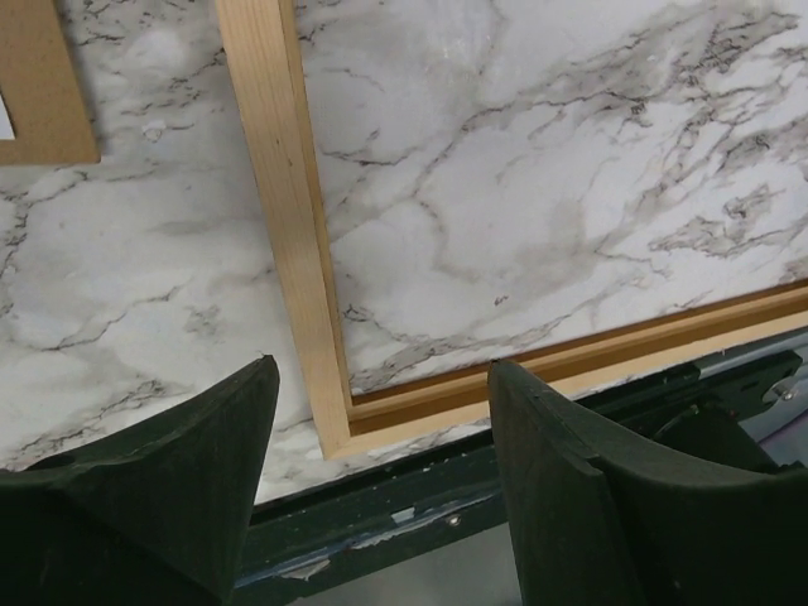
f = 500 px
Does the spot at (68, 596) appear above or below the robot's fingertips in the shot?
The spot at (68, 596) appears below the robot's fingertips in the shot.

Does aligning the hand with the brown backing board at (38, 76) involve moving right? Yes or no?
no

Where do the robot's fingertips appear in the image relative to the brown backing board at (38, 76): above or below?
The robot's fingertips appear below the brown backing board at (38, 76) in the image.

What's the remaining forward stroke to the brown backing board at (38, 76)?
The brown backing board at (38, 76) is 43 millimeters ahead.

